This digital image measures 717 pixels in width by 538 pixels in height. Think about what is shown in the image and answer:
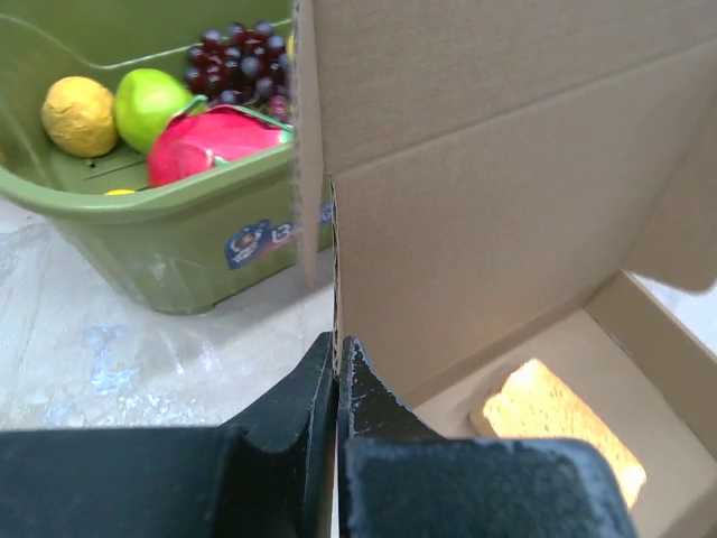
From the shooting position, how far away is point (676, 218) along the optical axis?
0.941 feet

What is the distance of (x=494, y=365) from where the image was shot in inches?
13.80

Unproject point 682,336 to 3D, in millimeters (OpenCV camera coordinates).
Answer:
(237, 48, 322)

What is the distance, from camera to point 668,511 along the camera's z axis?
0.31m

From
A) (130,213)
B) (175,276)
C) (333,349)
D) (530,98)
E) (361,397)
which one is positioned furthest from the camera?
(175,276)

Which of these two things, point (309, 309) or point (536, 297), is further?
point (309, 309)

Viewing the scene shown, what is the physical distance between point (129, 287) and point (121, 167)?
0.15m

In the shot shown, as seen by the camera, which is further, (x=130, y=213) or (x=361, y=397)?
(x=130, y=213)

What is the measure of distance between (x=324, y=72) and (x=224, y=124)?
0.23 m

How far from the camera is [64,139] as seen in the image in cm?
35.9

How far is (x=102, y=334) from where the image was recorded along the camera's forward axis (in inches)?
13.05

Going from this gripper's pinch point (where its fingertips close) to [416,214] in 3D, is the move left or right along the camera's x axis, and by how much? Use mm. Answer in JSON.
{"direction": "right", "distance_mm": 27}

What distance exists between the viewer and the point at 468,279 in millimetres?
226

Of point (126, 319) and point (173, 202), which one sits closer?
point (173, 202)

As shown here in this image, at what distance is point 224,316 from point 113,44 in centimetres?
26.4

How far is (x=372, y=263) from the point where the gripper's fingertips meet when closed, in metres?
0.04

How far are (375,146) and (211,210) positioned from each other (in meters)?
0.14

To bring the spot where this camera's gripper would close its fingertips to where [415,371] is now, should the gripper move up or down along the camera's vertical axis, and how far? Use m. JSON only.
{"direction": "down", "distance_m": 0.038}

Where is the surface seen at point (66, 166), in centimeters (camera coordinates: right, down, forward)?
(-25.8, -9.1, 37.2)

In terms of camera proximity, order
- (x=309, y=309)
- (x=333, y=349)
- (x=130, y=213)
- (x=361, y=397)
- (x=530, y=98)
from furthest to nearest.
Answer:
(x=309, y=309) > (x=130, y=213) > (x=530, y=98) > (x=333, y=349) > (x=361, y=397)

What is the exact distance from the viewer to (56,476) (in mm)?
31

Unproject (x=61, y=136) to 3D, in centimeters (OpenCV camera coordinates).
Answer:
(-25.1, -11.3, 35.6)

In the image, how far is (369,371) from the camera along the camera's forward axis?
108 millimetres

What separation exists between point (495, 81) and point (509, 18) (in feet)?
0.06

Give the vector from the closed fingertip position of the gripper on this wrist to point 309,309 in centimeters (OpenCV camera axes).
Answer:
(-3.8, 0.7, 21.7)

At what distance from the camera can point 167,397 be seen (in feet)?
1.03

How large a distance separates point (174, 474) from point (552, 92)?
16.5cm
